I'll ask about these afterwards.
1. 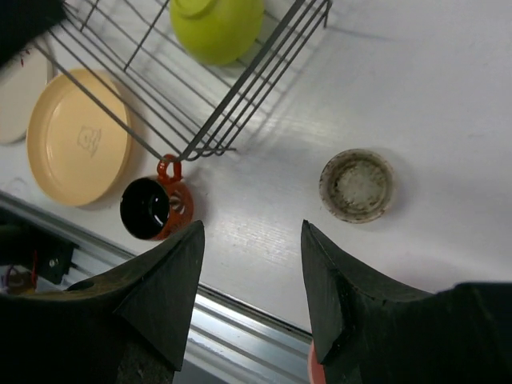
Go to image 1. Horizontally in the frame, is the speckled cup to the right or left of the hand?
right
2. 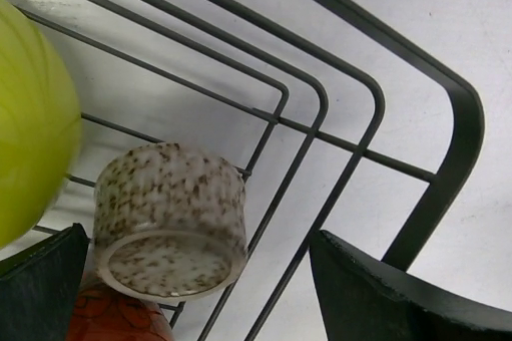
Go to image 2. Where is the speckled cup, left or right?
left
